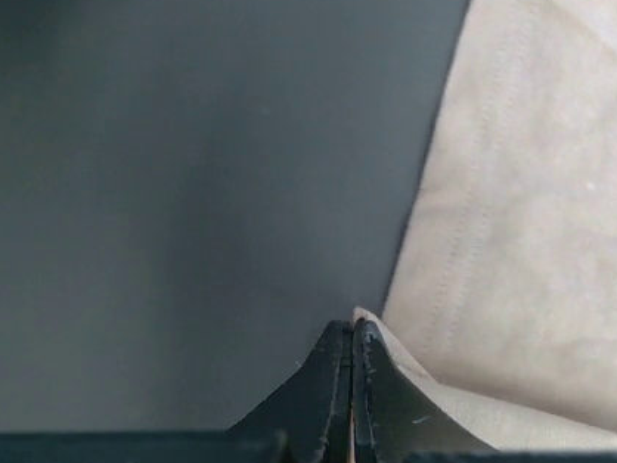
From the viewpoint of this photo, the spot at pixel (554, 28) is 18.1 centimeters away.
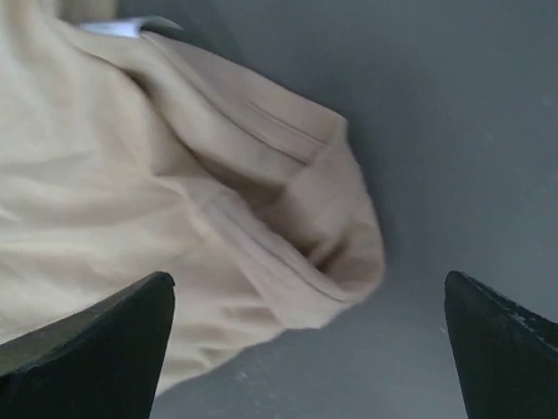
From the viewpoint of this photo, the spot at pixel (368, 294) is 20.2 centimeters away.
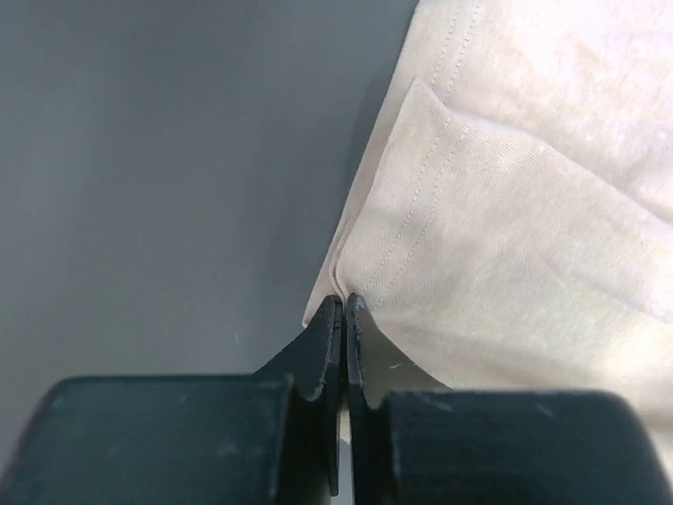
From the viewpoint of this photo, the spot at pixel (407, 209) is 14.5 centimeters away.
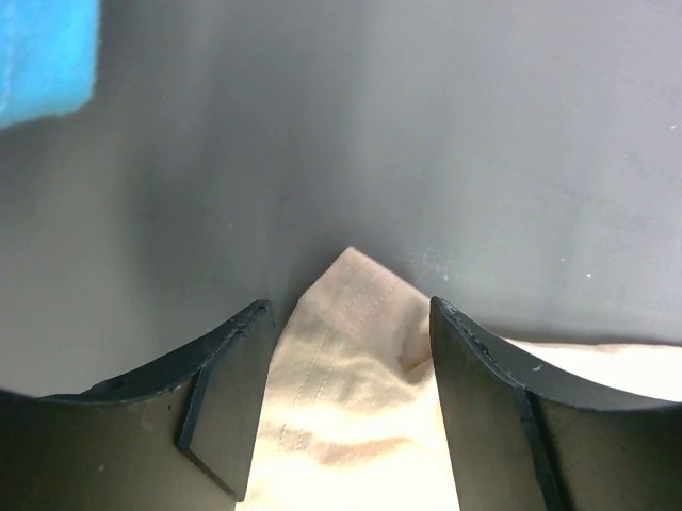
From the viewpoint of this photo, the spot at pixel (37, 44) is 12.6 centimeters away.
